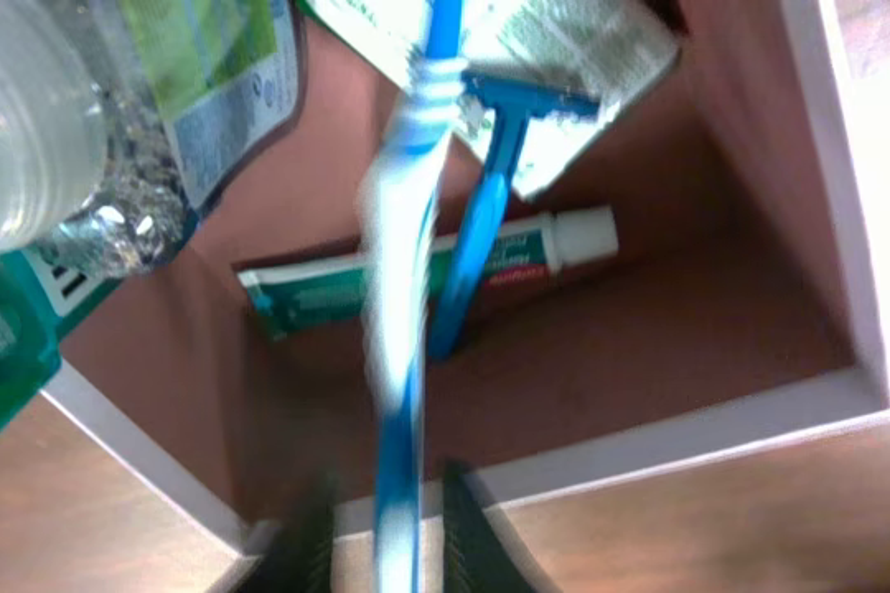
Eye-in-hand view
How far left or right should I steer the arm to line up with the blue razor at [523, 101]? Approximately 3.9 centimetres to the right.
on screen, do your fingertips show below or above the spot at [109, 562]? The fingertips appear above the spot at [109, 562] in the frame.
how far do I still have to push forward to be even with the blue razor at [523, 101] 7.7 centimetres more.
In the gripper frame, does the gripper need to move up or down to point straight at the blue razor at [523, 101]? Move the gripper up.
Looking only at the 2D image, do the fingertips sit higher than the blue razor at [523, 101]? No.
